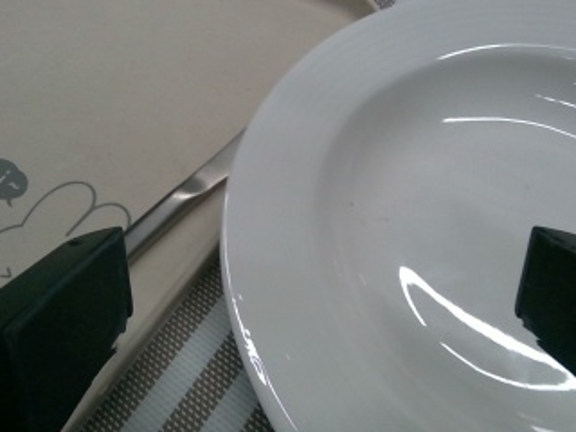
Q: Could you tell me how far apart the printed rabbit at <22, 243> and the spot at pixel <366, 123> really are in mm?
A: 151 mm
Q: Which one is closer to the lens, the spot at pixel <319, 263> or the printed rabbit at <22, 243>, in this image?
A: the spot at pixel <319, 263>
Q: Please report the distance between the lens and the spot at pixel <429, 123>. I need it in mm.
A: 163 mm
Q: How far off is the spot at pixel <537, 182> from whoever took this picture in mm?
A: 152 mm
